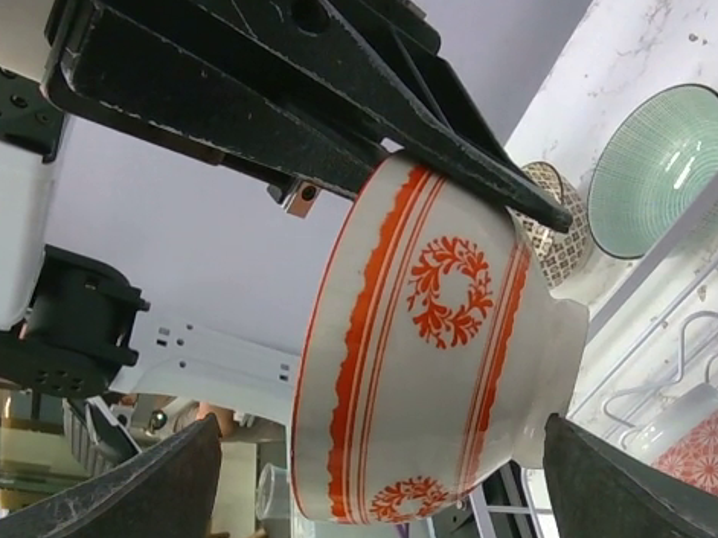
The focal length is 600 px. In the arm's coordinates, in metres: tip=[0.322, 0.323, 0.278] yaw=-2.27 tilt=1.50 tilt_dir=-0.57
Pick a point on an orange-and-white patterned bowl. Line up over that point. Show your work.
Orange-and-white patterned bowl: at (441, 361)
Spot straight below the gripper: right of the picture
Error right in the picture ≈ 0.022 m (as if seen from straight overhead; perspective puts the point's pixel left of the landing spot)
Error up in the picture ≈ 0.009 m
Picture right, in the arm's axes = (cos(yaw), sin(yaw)) = (cos(-2.27), sin(-2.27)) = (-0.644, -0.765)
Picture up, in the arm's axes = (-sin(yaw), cos(yaw)) = (0.765, -0.644)
Move = error right · picture right + error up · picture up = 0.022 · (-0.644, -0.765) + 0.009 · (0.765, -0.644) = (-0.007, -0.023) m
New position = tip + move = (0.322, 0.323) + (-0.007, -0.023) = (0.315, 0.300) m
Distance to move = √((-0.007)² + (-0.023)²) = 0.024 m
Lined up before moving (within 0.02 m)? 0.024 ≥ 0.02, so no
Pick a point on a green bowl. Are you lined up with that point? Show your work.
Green bowl: at (660, 157)
Spot straight below the gripper: right of the picture
Error right in the picture ≈ -0.036 m
Error up in the picture ≈ 0.270 m
Picture right, in the arm's axes = (cos(yaw), sin(yaw)) = (cos(-2.27), sin(-2.27)) = (-0.644, -0.765)
Picture up, in the arm's axes = (-sin(yaw), cos(yaw)) = (0.765, -0.644)
Move = error right · picture right + error up · picture up = -0.036 · (-0.644, -0.765) + 0.270 · (0.765, -0.644) = (0.230, -0.146) m
New position = tip + move = (0.322, 0.323) + (0.230, -0.146) = (0.552, 0.177) m
Distance to move = √(0.230² + (-0.146)²) = 0.272 m
Lined up (within 0.02 m)? 0.272 ≥ 0.02, so no
